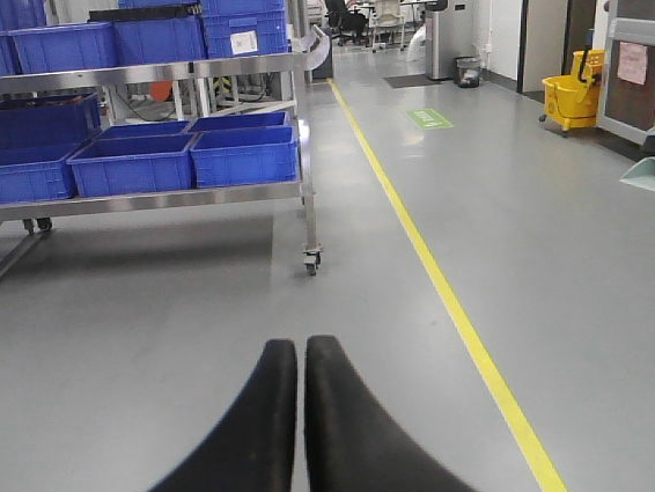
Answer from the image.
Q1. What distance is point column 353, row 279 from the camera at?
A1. ~2.2 m.

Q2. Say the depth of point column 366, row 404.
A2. ~0.1 m.

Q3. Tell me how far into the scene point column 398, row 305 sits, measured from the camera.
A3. ~2.0 m.

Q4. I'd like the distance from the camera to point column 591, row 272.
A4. ~2.2 m.

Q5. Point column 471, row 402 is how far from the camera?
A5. ~1.6 m.

